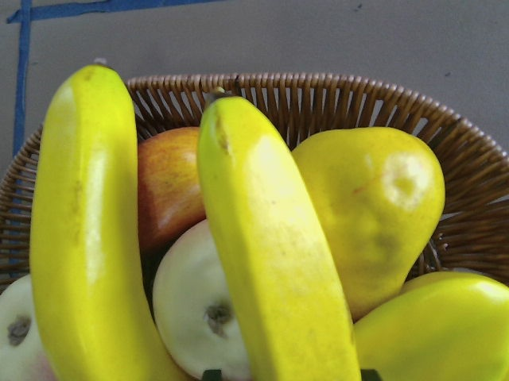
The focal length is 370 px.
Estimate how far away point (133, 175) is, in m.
0.163
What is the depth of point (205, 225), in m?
0.169
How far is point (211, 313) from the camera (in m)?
0.154
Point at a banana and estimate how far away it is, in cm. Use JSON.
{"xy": [294, 317], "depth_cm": 11.5}
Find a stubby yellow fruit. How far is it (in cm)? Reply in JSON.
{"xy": [374, 178], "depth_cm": 13.5}
